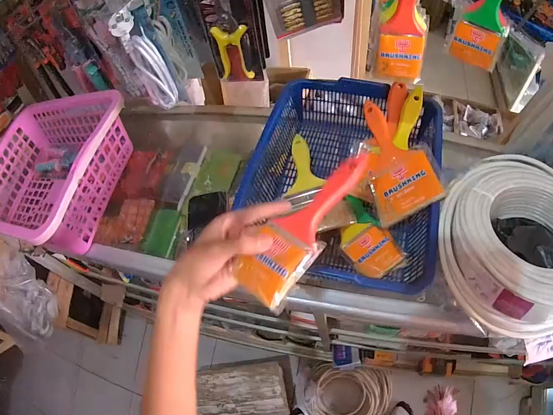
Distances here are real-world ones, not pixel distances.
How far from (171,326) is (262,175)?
0.819ft

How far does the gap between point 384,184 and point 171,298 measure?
0.318 metres

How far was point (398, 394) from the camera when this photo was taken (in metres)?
1.242

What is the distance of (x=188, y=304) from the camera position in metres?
0.333

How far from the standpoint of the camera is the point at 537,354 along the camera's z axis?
375mm

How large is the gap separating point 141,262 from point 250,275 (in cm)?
35.2

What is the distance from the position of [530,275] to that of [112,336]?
1.739 m

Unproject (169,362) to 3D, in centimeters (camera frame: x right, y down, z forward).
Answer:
(-12.6, 16.4, 33.2)

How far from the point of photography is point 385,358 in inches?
43.77

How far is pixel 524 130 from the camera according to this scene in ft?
1.479

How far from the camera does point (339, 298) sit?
449mm

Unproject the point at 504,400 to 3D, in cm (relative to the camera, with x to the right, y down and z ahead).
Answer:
(103.4, 89.7, 110.4)

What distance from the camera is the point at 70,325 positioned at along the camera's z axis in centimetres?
131.6

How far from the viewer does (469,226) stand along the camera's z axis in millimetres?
348

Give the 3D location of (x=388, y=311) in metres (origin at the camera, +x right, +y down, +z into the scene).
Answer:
(0.154, 0.144, 0.433)

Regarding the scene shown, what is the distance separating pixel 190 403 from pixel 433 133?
504mm

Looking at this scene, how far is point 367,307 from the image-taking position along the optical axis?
44.2 cm
